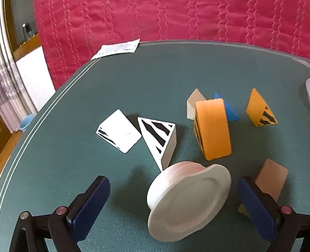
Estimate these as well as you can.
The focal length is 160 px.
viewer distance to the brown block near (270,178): 10.5 cm
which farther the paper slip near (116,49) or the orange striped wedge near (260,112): the paper slip
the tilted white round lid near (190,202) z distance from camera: 8.6 cm
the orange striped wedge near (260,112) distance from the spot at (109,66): 34.5 cm
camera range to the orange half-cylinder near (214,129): 14.4 cm
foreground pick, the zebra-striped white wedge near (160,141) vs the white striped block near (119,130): the zebra-striped white wedge
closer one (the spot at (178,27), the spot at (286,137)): the spot at (286,137)
